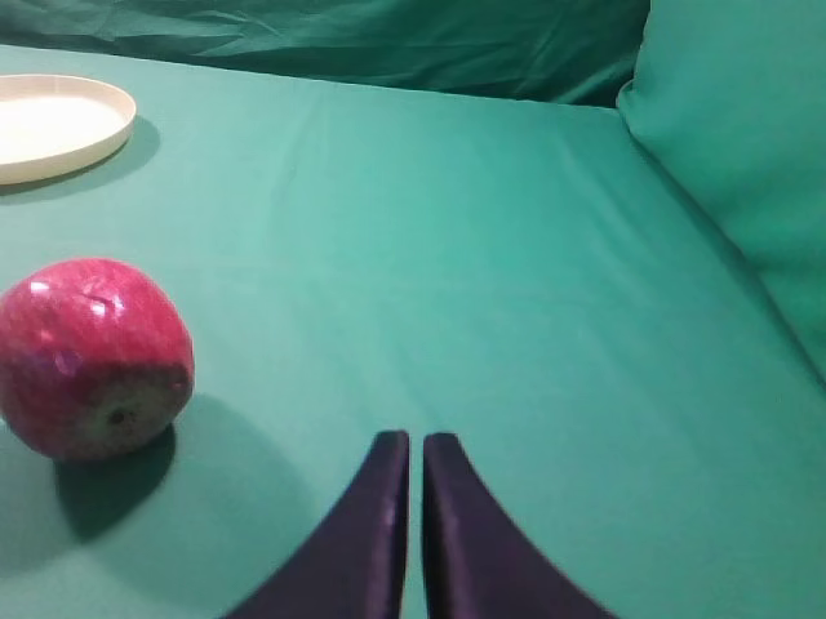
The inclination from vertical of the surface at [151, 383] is 5°.
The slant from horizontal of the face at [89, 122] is 2°.
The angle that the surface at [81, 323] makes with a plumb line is 62°.
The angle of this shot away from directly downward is 52°.
